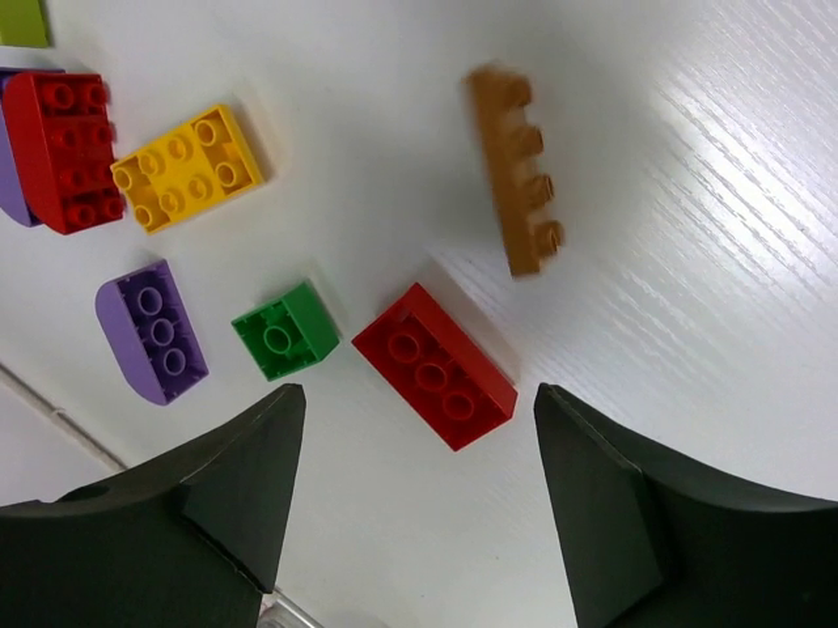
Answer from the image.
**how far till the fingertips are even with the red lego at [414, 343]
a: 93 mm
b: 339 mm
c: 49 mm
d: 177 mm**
c

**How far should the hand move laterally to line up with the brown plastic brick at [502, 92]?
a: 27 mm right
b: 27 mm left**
a

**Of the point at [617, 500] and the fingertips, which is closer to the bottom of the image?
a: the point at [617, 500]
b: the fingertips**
a

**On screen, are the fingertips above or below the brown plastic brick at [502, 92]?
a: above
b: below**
b

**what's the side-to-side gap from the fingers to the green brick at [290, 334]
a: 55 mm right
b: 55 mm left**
b

